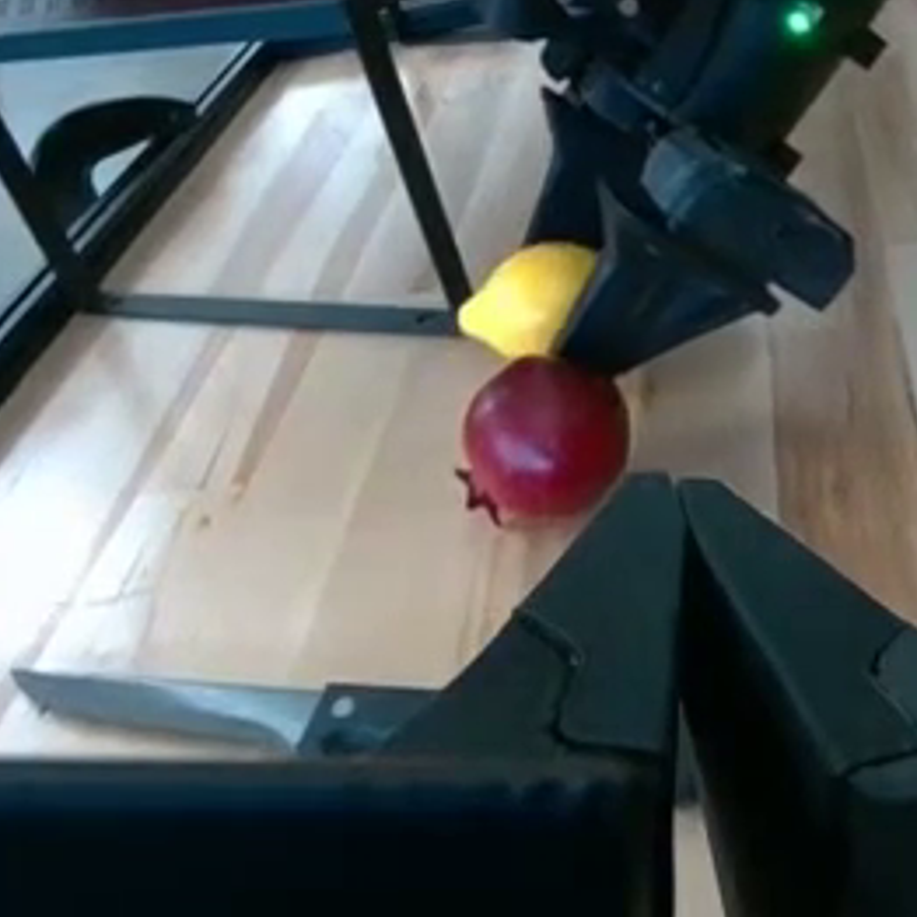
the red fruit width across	47 mm.
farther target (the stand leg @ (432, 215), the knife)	The stand leg.
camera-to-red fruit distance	319 mm.
